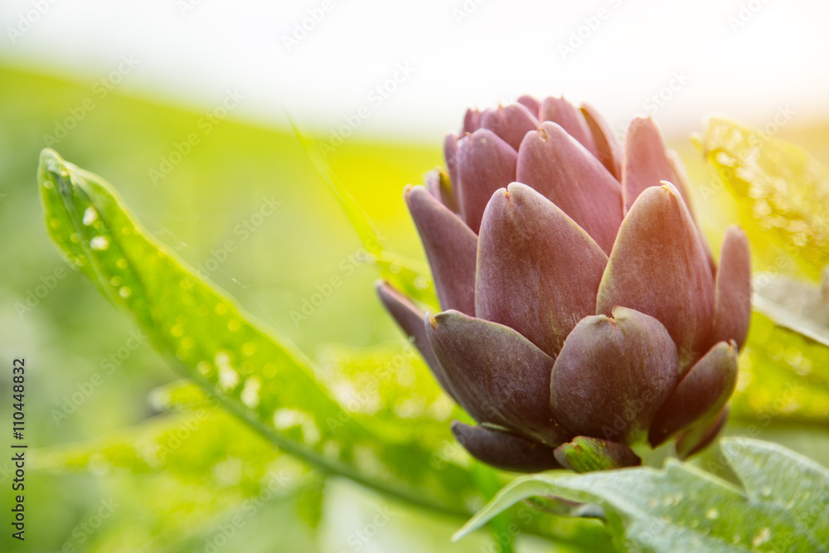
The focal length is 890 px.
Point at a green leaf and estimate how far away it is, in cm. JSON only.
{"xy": [230, 345], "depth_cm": 27.7}
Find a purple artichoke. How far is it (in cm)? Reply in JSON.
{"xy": [574, 292], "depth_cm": 20.8}
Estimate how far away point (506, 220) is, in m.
0.21
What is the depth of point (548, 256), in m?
0.21
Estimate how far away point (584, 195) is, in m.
0.22
